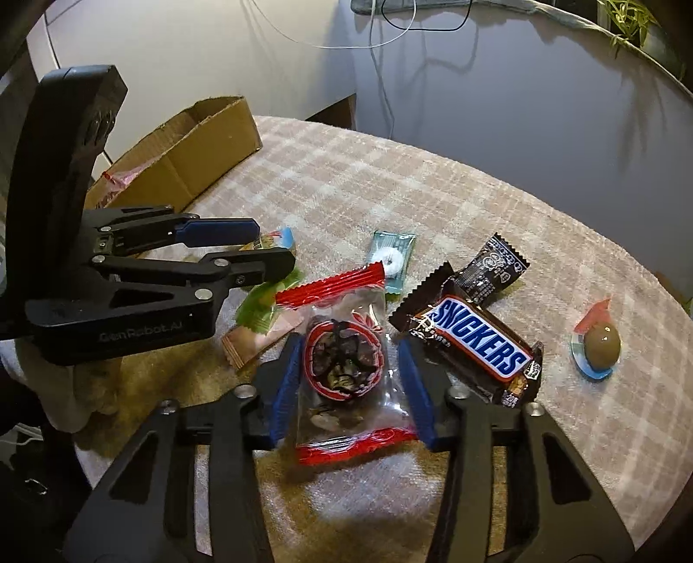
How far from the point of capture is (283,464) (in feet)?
0.334

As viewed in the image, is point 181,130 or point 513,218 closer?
point 513,218

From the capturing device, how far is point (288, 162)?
0.234 m

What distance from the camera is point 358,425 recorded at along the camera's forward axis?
0.094 m

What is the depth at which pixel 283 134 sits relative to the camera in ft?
0.890

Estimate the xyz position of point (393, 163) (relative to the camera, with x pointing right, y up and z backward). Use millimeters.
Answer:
(38, 93, -209)

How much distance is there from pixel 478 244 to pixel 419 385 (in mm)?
108

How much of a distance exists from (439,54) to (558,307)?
594 mm

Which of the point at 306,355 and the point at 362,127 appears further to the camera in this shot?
the point at 362,127

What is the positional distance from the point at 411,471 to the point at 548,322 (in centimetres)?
10.7

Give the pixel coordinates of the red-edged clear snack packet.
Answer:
[347, 368]

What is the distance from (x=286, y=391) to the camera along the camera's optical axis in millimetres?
79

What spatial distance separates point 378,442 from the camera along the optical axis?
91 millimetres

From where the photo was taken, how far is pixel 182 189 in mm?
211

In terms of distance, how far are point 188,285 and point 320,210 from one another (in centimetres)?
11.5

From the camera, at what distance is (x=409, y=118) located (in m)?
0.619

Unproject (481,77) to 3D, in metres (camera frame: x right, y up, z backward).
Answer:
(0.286, 0.419, -0.401)

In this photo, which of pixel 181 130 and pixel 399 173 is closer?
pixel 399 173
